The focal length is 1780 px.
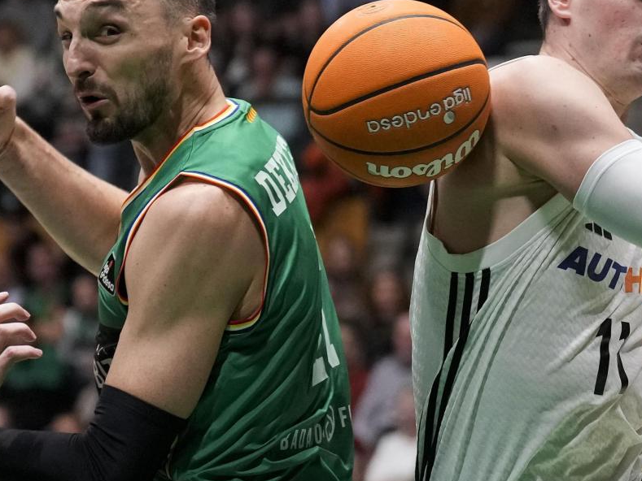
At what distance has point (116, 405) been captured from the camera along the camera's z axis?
3.88m

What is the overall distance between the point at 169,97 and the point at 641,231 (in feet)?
3.96

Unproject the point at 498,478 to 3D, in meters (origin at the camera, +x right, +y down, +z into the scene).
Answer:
(0.42, 0.56, 4.16)

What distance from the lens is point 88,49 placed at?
13.9 ft

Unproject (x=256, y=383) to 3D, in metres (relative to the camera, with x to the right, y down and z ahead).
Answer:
(-0.15, 0.32, 4.03)

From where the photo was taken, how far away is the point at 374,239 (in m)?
14.3

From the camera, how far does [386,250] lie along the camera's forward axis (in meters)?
14.1

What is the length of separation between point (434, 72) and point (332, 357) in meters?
0.74

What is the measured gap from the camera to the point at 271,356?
13.3 feet

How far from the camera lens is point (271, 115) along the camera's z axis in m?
14.7

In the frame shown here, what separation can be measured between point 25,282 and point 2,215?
1.21m

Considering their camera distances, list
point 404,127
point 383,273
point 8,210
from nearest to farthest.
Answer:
point 404,127 < point 383,273 < point 8,210

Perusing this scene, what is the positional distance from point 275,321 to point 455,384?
476 mm

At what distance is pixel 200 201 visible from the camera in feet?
13.1

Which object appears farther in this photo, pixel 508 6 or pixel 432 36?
pixel 508 6

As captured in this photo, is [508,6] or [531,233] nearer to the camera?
[531,233]

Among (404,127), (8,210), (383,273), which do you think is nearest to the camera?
(404,127)

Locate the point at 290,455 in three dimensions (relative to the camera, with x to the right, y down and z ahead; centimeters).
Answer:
(-7, 49, 408)

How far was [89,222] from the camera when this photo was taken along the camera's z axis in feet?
16.5

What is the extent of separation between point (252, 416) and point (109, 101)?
0.84 metres

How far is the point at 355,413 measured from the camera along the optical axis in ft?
41.1

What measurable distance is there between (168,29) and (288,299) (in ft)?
2.40

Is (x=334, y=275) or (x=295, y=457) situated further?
(x=334, y=275)
